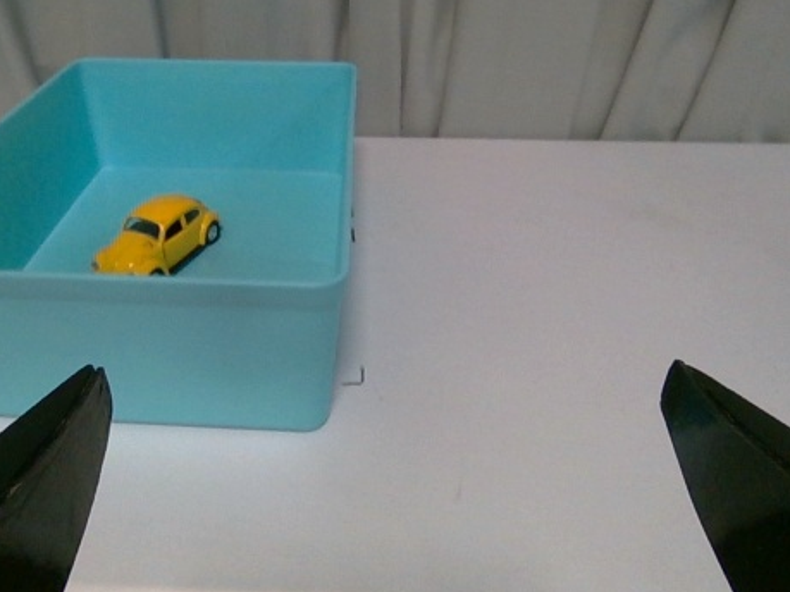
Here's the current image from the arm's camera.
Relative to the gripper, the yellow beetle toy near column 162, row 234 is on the left.
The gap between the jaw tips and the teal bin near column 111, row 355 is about twenty-six centimetres.
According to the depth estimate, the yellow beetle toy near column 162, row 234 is forty-seven centimetres from the camera.
